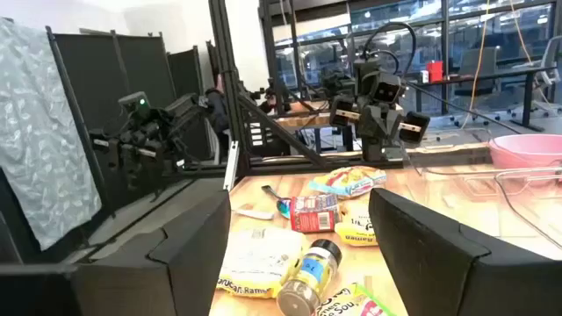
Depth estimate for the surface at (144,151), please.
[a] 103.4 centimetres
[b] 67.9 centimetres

[b] 67.9 centimetres

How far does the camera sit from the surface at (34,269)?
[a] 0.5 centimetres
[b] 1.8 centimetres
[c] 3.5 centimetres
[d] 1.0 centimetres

[c] 3.5 centimetres

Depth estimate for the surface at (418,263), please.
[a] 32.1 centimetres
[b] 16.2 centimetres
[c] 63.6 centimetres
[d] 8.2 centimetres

[d] 8.2 centimetres

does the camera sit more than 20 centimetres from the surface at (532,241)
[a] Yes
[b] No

[a] Yes

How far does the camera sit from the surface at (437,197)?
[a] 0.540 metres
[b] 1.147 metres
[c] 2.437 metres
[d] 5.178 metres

[a] 0.540 metres

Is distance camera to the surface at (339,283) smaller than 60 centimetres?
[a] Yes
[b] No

[a] Yes

